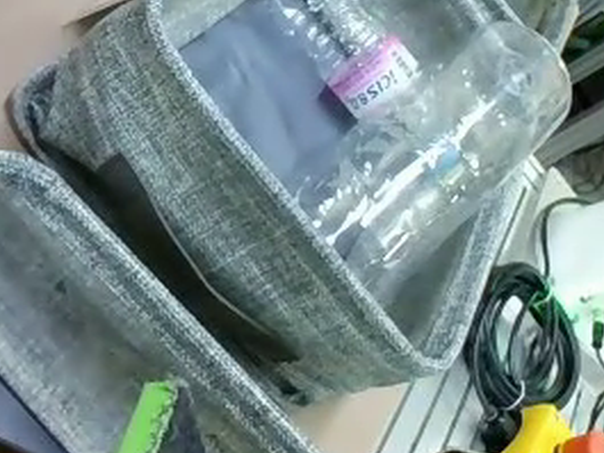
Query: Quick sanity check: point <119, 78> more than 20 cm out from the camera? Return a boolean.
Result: true
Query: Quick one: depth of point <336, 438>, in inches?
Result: 17.7 in, roughly.
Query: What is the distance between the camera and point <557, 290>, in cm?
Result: Looks like 87.4 cm.
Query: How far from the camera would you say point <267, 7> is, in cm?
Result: Roughly 53.1 cm from the viewpoint.
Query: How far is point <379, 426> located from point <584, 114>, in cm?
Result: About 169.5 cm, straight-line.
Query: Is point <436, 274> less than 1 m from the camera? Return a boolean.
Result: true
